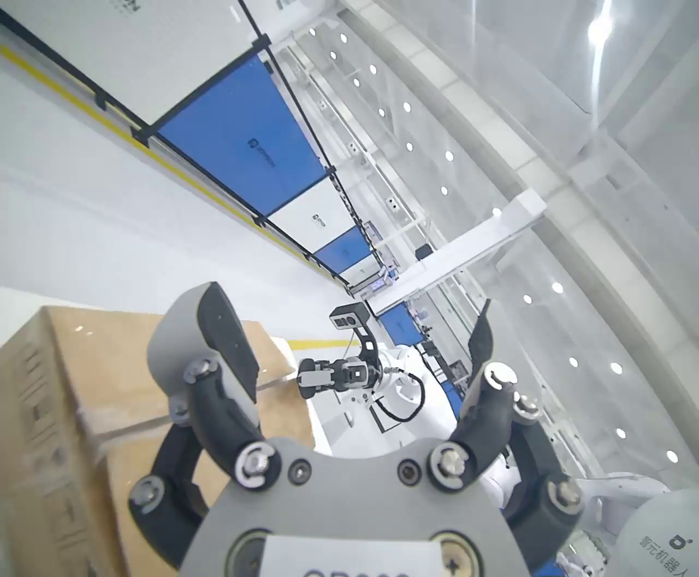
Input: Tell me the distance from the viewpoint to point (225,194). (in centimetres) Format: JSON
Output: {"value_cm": 271}
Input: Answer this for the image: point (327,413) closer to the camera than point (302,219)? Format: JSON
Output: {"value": true}
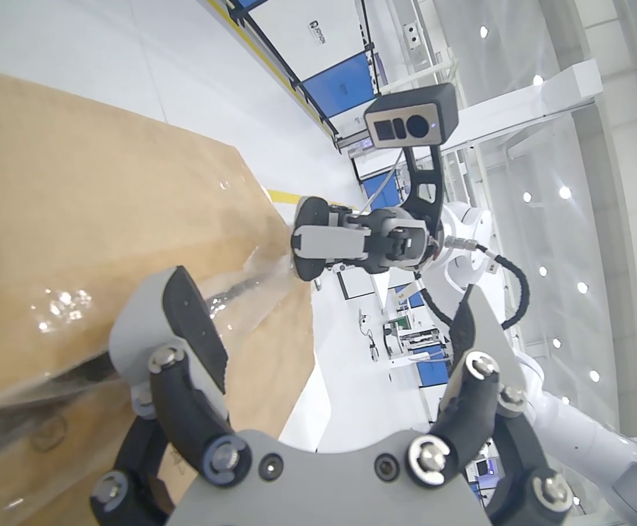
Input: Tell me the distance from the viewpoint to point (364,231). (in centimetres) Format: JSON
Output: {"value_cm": 19}
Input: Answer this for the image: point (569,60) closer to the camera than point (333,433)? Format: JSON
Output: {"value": false}
